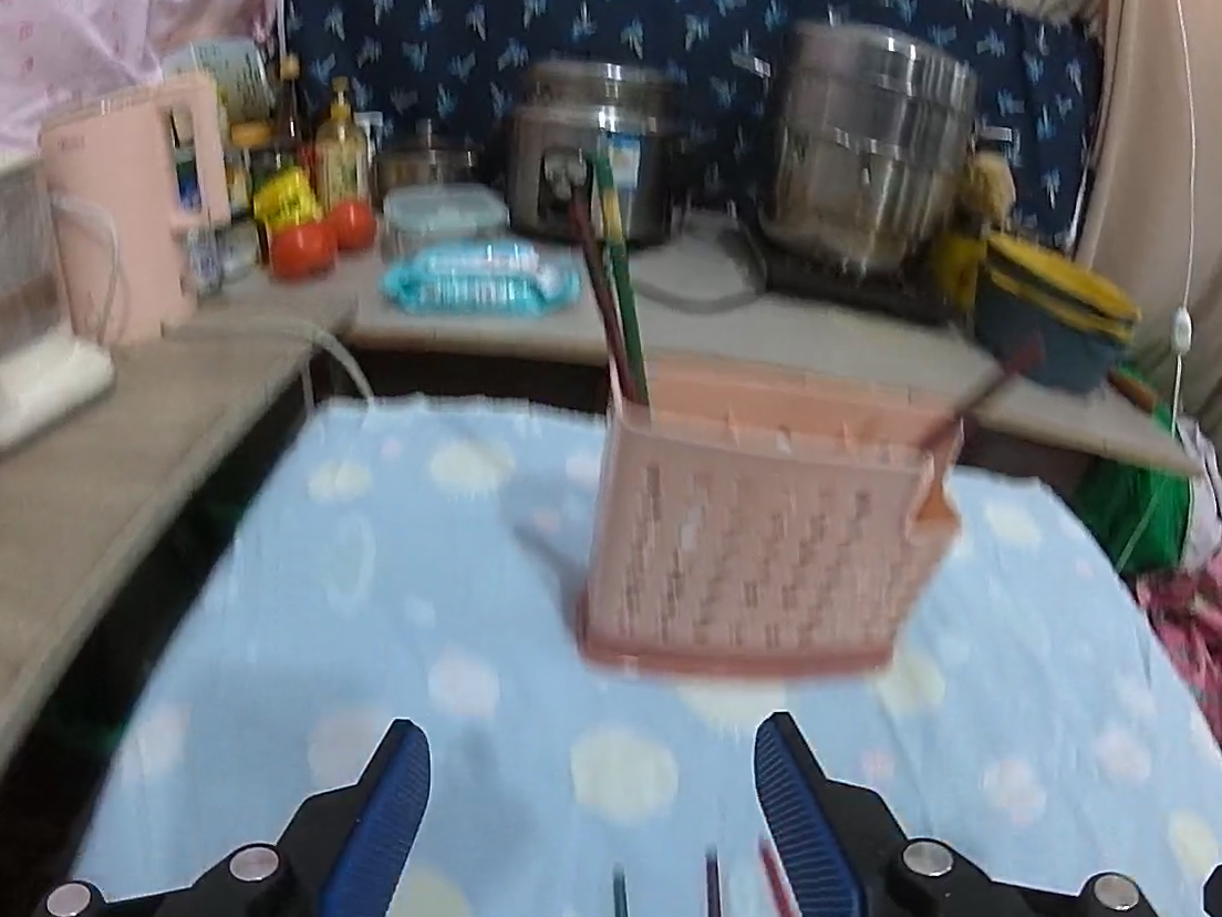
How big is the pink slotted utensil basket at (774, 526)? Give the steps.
True size ≈ 16.0 cm
Edge pixels: (753, 675), (798, 372)
Apparent size = √((798 - 753)² + (675 - 372)²) = 306 px
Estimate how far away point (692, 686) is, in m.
0.35
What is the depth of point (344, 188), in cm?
88.8
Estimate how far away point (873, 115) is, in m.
0.64
